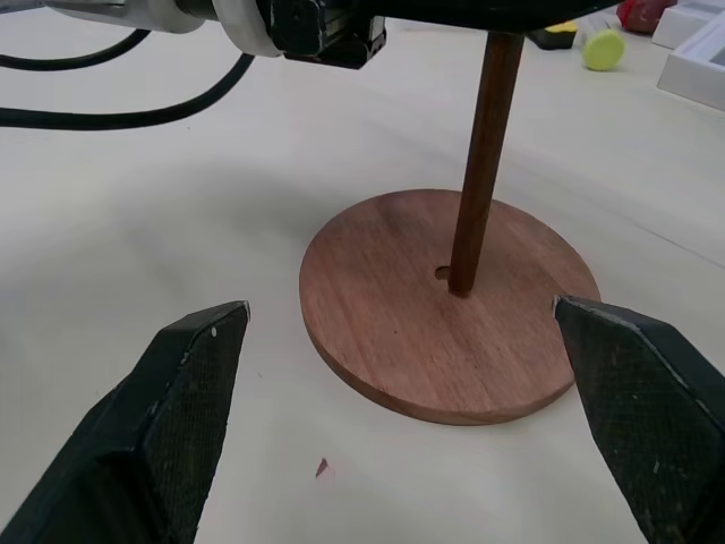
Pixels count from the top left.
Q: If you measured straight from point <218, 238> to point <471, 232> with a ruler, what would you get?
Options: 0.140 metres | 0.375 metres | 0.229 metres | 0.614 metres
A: 0.140 metres
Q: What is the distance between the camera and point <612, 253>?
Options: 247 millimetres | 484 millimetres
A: 247 millimetres
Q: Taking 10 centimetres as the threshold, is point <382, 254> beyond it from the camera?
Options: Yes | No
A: Yes
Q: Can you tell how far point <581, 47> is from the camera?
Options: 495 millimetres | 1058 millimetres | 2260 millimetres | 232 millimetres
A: 495 millimetres
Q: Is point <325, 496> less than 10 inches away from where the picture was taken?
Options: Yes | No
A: Yes
